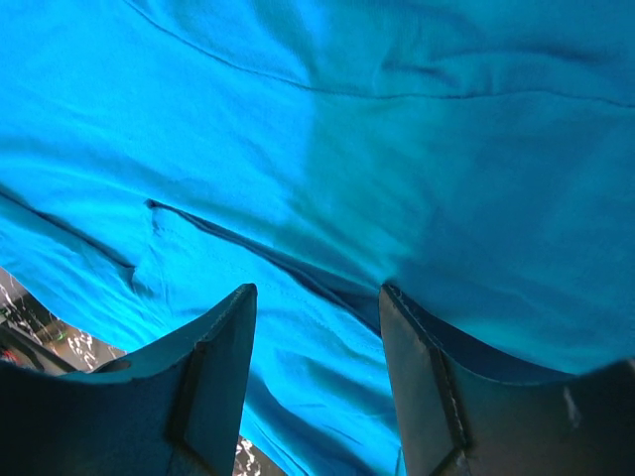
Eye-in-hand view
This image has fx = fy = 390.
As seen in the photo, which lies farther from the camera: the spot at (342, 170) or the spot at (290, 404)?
The spot at (290, 404)
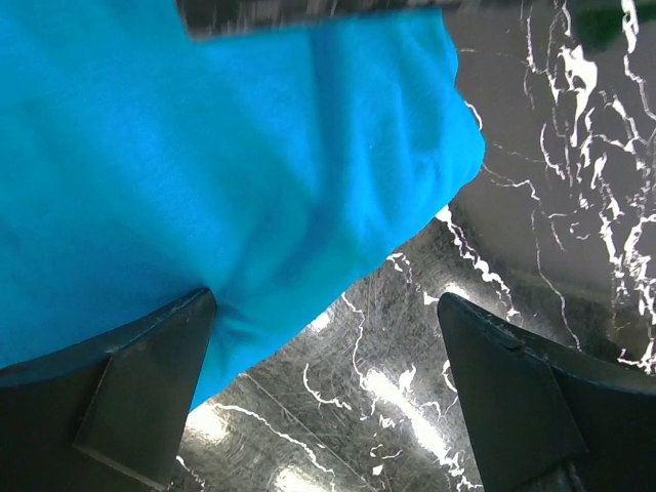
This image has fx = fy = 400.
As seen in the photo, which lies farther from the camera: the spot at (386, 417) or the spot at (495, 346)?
The spot at (386, 417)
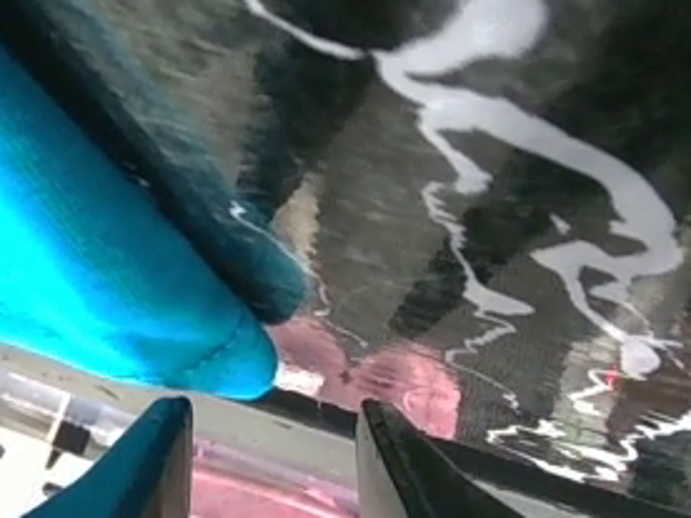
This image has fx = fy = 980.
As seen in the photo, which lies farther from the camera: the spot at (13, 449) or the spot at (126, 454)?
The spot at (13, 449)
